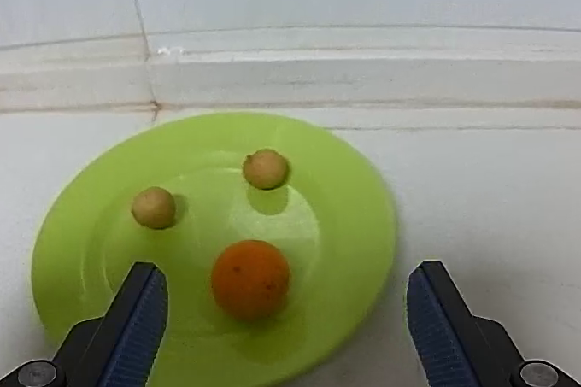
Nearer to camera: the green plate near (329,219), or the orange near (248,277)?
The orange, I think.
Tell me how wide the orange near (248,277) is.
Probably around 3.9 cm.
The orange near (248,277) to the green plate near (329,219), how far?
Best guess: 7.5 cm.
